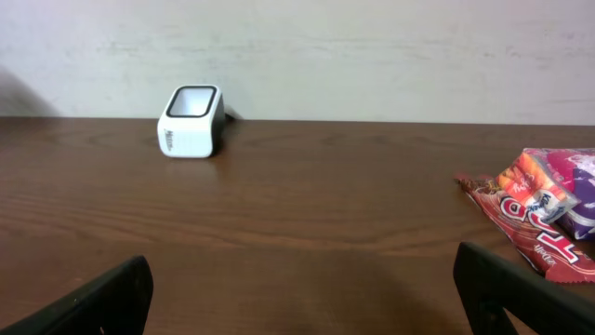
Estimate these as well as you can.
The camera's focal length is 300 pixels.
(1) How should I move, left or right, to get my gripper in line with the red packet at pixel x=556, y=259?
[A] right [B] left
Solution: [A]
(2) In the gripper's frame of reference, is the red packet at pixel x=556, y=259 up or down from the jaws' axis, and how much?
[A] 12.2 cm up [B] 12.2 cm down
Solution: [B]
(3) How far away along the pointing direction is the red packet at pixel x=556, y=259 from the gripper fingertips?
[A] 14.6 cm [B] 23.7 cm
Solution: [A]
